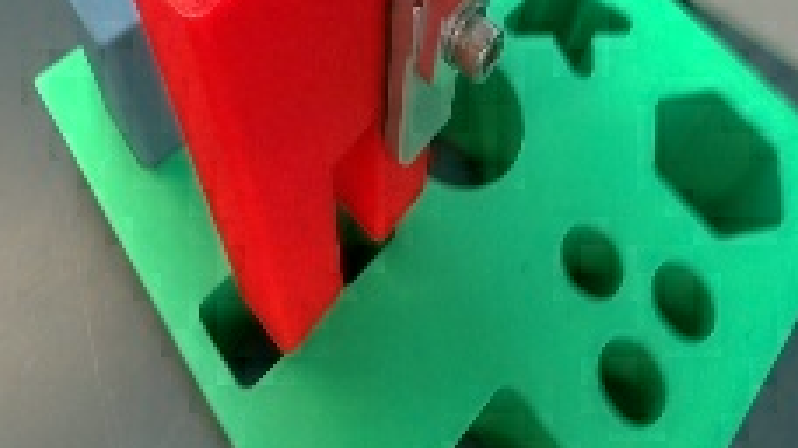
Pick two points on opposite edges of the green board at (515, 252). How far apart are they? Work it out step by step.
Actual span ≈ 23.6 cm
Opposite edges: (219, 412), (786, 106)
Span in the image = √((786 − 219)² + (412 − 106)²) = 644 px
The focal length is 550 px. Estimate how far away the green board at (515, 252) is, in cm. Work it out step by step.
Distance = focal length × actual span ÷ span in the image = 550 × 23.6 ÷ 644 = 20.2 cm
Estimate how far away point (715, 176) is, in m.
0.24
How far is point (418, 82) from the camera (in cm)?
13.0
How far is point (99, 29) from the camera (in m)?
0.15
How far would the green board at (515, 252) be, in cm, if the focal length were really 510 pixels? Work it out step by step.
Distance = focal length × actual span ÷ span in the image = 510 × 23.6 ÷ 644 = 18.7 cm
